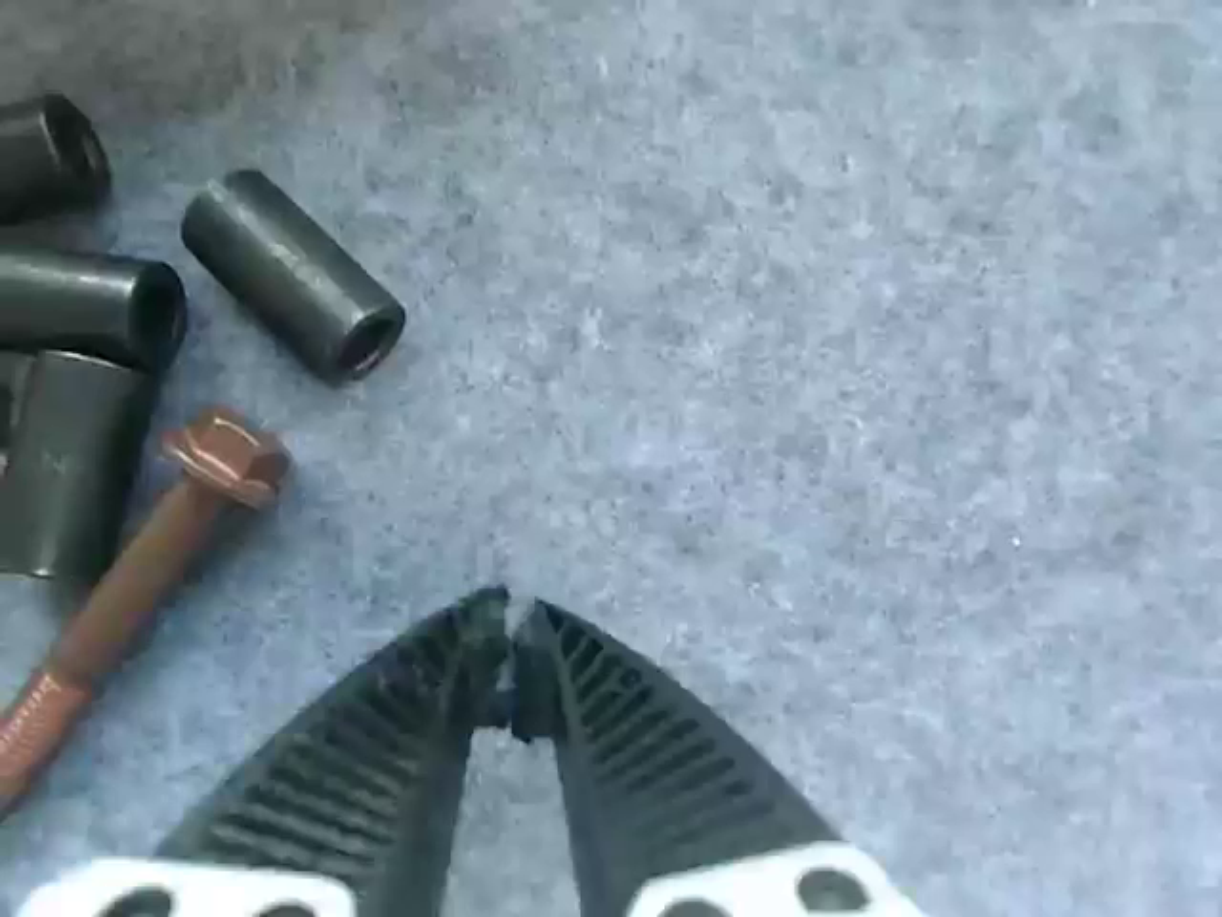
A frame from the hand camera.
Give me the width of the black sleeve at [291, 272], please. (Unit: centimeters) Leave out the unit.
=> 1.7
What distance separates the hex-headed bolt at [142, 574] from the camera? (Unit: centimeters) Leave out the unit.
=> 12.6
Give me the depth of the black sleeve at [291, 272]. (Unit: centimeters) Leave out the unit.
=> 13.4
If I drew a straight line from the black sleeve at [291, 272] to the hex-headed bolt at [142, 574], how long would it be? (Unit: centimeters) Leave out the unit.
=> 5.0
